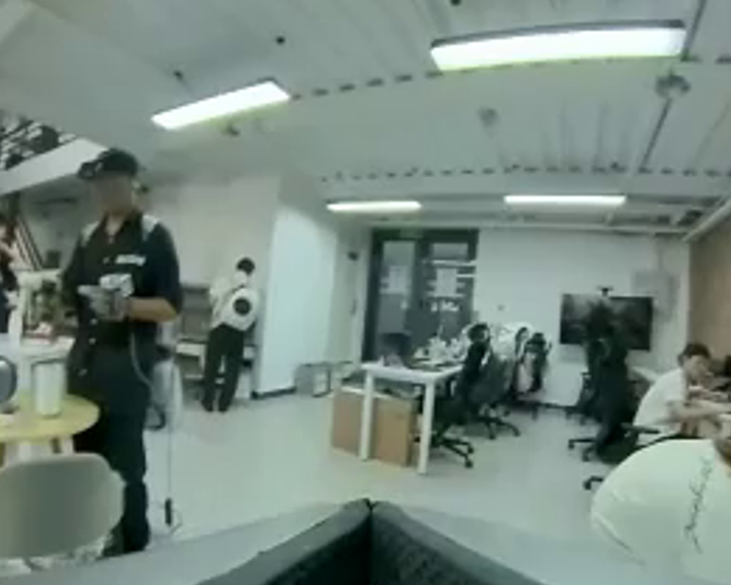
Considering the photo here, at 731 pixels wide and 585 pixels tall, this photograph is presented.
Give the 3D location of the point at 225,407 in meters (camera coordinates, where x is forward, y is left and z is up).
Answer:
(3.994, 1.383, -1.127)

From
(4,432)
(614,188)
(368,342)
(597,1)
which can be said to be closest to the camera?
(4,432)

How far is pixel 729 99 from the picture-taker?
7.309 ft

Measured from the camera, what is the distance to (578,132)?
325.4 centimetres

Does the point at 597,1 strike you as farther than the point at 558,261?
No

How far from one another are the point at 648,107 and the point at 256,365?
14.647 ft

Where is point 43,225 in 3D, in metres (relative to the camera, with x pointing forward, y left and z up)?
(5.134, 4.516, 0.959)

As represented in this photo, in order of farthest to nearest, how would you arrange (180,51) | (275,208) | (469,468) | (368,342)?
1. (368,342)
2. (275,208)
3. (469,468)
4. (180,51)

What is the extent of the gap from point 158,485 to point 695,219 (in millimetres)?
5796

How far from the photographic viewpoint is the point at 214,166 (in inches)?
201.25

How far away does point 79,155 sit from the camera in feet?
15.185

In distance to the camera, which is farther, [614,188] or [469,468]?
[614,188]

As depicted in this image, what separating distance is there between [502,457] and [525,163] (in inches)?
113.25

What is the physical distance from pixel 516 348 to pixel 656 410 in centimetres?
182.0

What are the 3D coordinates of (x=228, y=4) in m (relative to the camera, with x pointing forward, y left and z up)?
(2.147, 0.802, 1.678)

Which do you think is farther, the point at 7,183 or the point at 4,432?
the point at 7,183

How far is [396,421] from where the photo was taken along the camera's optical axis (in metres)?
3.099

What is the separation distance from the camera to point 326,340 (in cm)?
588.7

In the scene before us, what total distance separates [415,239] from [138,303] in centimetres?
438.2

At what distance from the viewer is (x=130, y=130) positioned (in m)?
4.038

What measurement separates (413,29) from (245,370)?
3685 mm

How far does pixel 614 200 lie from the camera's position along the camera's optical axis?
361.4 cm

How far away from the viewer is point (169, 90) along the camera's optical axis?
3.196 meters
